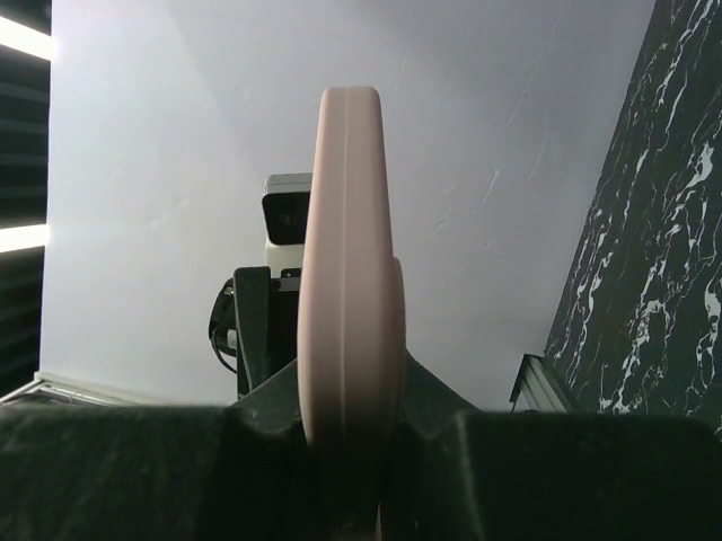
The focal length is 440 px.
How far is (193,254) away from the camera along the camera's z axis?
809mm

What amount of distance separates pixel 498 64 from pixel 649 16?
0.207m

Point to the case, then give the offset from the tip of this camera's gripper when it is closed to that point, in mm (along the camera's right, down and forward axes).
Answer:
[351, 283], offset (0, -19, -90)

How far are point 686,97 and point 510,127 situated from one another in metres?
0.256

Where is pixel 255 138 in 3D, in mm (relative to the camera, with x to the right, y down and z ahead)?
(-180, -232, 747)

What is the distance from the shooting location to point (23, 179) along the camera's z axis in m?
2.146

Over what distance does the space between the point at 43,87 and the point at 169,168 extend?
6.475ft

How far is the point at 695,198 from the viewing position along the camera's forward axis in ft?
1.342

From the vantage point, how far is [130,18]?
2.400ft

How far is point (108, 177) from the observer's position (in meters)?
0.799

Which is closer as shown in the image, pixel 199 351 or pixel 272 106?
pixel 272 106

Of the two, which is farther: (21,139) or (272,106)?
(21,139)

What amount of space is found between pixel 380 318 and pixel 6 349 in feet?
9.834

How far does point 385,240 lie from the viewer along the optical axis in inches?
2.56

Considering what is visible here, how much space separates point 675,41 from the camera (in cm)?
51.4

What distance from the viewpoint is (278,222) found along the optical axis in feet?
0.915

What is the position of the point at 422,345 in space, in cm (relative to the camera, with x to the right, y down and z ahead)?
(10.8, 12.5, 78.9)

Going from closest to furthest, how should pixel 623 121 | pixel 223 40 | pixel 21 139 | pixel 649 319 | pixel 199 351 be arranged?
pixel 649 319
pixel 623 121
pixel 223 40
pixel 199 351
pixel 21 139
